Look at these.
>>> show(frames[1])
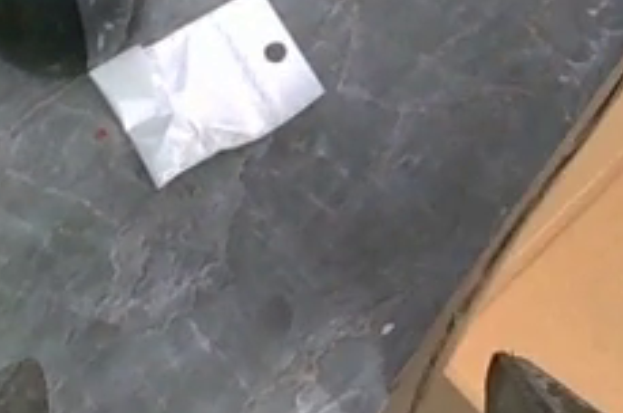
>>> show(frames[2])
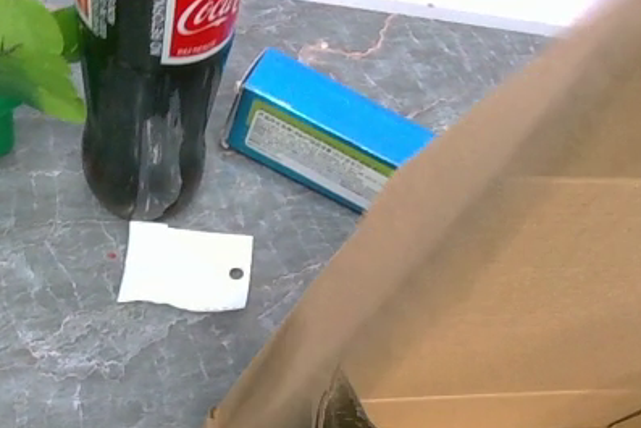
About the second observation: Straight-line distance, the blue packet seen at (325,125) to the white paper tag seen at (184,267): 11.1 cm.
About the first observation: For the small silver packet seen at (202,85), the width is 6.7 cm.
